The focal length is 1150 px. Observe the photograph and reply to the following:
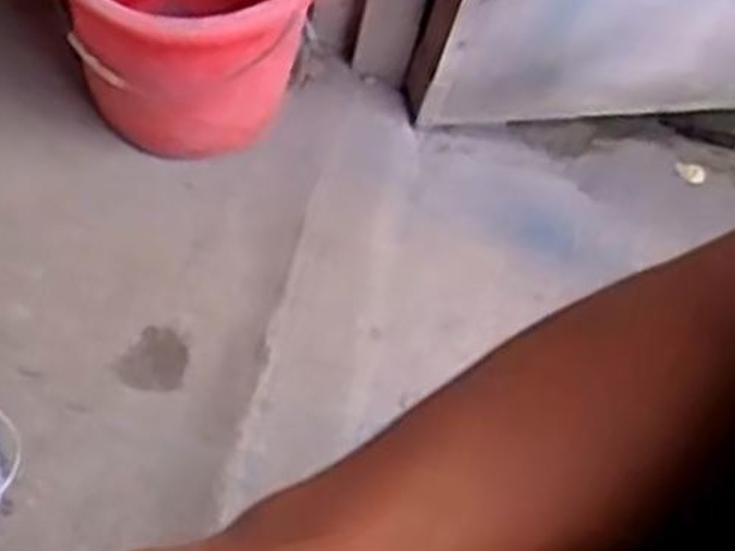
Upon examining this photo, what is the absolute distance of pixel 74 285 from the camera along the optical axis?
60.94 inches

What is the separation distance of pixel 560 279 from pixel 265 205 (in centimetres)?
44.2

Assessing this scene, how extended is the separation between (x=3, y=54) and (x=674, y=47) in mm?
974

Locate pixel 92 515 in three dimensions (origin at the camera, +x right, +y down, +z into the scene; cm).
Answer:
(-34.0, 29.8, 137.4)

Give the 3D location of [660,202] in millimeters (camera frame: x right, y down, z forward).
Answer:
(450, -110, 1949)

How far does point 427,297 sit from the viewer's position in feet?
5.43

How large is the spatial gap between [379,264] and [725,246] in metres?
1.26

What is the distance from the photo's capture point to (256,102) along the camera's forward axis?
5.074 feet

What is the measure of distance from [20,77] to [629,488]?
5.034 ft

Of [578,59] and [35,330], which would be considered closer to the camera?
[35,330]

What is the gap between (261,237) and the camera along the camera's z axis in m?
1.62

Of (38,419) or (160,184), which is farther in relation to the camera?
(160,184)

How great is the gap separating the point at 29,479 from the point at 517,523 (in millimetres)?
1153

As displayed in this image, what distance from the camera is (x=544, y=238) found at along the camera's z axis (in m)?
1.78

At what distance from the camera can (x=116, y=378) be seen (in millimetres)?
1487

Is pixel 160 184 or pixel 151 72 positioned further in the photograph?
pixel 160 184

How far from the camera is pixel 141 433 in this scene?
4.737 ft

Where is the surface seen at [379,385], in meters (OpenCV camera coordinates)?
(0.012, 0.149, 1.560)

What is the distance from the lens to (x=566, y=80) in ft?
5.69

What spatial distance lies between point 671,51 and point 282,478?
809 mm

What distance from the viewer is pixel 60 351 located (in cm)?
148.9
